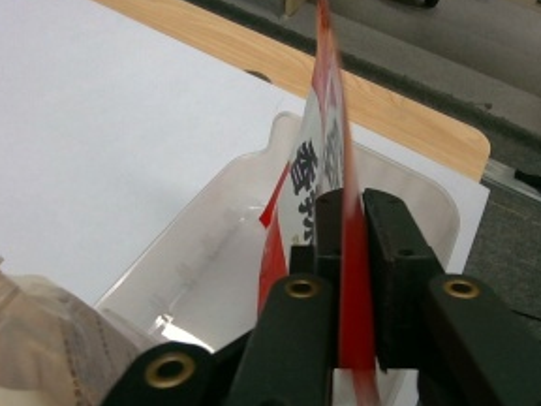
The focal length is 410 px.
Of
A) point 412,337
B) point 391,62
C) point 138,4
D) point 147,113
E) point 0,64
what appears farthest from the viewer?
point 391,62

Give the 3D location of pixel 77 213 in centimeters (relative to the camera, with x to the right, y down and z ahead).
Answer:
(-13.6, 0.7, 30.9)

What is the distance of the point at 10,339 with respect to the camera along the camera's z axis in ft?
0.39

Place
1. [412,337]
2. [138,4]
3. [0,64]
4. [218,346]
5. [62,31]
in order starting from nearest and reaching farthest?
1. [412,337]
2. [218,346]
3. [0,64]
4. [62,31]
5. [138,4]

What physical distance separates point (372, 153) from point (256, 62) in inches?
9.93

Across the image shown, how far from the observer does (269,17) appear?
1.55 meters

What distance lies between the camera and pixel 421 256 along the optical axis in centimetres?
7.2

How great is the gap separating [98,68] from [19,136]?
9.7cm

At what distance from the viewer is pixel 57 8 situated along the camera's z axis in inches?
17.81

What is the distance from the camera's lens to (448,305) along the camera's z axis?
0.202 ft

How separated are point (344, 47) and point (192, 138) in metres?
1.25

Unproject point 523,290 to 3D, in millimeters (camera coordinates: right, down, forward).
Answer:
(644, 224, 969)

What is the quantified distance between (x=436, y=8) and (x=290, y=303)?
190.8 cm

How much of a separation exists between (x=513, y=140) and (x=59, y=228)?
1319 millimetres

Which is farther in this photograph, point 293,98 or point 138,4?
point 138,4

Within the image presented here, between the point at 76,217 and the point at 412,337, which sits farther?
the point at 76,217

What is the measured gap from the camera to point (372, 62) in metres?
1.41

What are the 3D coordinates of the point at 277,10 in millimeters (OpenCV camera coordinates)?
(29, -731, 1542)

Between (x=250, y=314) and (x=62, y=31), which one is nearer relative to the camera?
(x=250, y=314)

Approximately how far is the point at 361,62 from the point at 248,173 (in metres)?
1.26

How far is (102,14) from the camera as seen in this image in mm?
449

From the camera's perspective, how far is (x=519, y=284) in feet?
3.21

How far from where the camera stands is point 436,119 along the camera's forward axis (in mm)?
409
